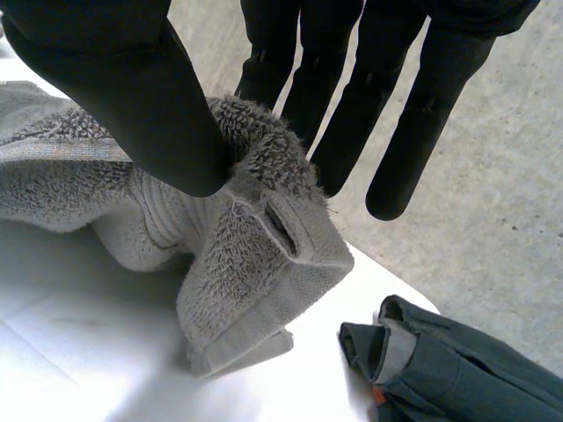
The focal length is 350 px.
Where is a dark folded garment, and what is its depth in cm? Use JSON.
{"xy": [439, 370], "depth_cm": 31.5}
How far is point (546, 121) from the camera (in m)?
0.566
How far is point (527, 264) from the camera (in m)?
0.631
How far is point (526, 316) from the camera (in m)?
0.656
